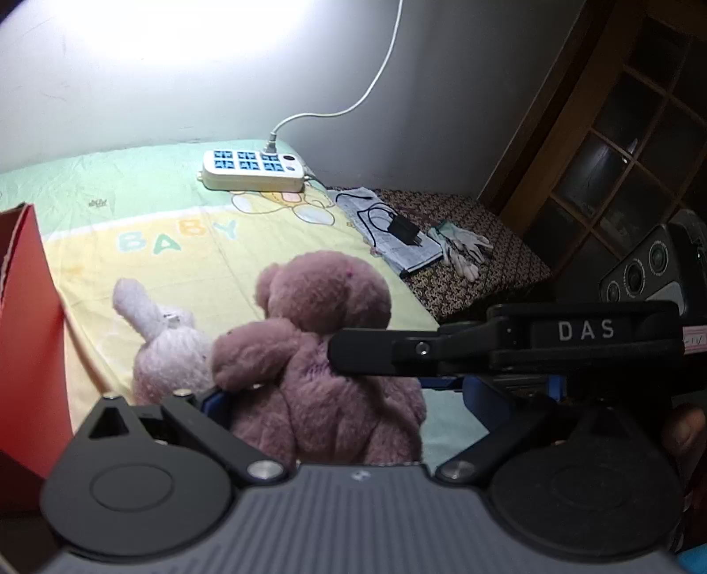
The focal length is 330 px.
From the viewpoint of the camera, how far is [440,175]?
1062 mm

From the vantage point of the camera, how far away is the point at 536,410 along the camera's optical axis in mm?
83

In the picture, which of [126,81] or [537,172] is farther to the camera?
[537,172]

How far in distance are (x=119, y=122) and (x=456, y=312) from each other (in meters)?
0.768

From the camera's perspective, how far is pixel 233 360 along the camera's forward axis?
0.351 feet

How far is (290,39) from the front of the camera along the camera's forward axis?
19.28 inches

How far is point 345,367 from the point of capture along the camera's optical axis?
0.387 feet

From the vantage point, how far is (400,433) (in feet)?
0.395

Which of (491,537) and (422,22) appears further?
(422,22)

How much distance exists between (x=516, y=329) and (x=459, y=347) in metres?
0.019

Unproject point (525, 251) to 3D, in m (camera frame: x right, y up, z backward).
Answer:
(0.574, 0.153, -1.069)

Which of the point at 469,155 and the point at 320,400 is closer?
the point at 320,400

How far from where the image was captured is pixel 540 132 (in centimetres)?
106.2

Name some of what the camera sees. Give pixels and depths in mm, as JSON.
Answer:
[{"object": "smooth printed blanket", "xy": [176, 247], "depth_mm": 342}, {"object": "pale nubbly plush rabbit", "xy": [163, 348], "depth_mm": 180}]

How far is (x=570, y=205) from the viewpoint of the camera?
1.108 m

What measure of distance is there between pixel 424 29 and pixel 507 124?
1.914 feet

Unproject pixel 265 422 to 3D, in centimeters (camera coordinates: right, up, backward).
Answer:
(-3.5, -4.5, -10.6)

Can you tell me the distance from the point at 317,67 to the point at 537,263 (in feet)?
3.017
